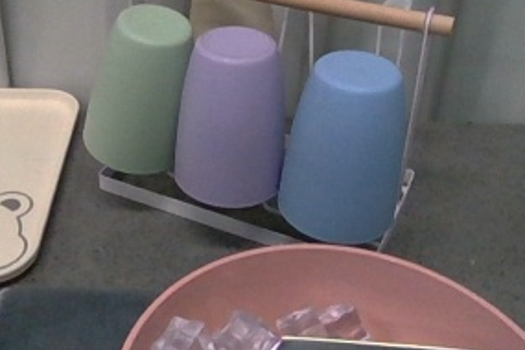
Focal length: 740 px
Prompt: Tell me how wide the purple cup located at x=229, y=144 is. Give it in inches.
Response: 2.7 inches

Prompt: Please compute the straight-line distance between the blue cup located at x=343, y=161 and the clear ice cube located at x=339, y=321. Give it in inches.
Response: 4.1 inches

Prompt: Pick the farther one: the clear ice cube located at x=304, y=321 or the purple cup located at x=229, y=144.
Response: the purple cup

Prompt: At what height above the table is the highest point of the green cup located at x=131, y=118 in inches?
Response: 6.4 inches

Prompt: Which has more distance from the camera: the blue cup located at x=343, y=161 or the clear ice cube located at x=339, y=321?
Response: the blue cup

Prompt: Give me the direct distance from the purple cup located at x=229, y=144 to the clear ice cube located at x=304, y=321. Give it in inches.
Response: 5.3 inches

